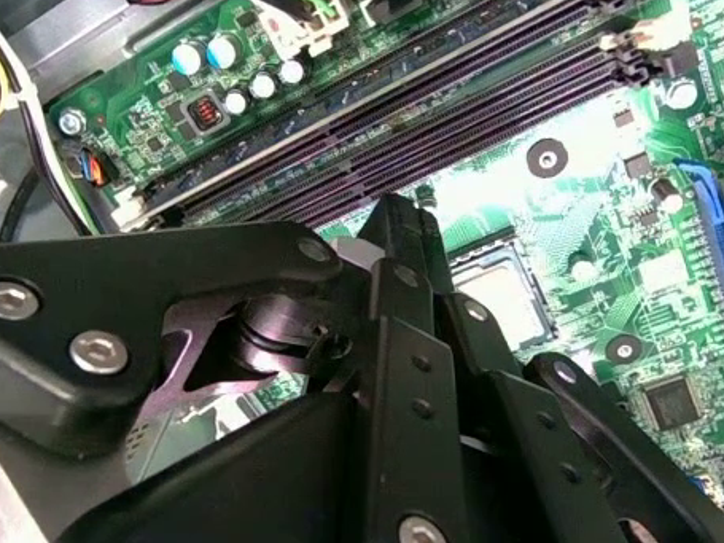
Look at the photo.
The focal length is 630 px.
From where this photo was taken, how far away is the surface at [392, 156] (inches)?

about 7.2 in

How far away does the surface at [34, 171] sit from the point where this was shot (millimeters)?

about 200 mm

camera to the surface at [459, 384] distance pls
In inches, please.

about 4.3 in

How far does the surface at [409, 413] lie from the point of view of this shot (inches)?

about 3.2 in

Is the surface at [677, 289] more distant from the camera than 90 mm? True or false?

true

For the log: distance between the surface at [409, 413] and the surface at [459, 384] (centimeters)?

about 3.1 cm

